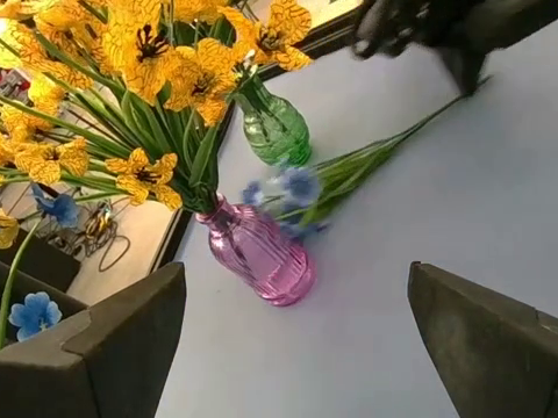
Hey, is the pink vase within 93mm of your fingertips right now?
No.

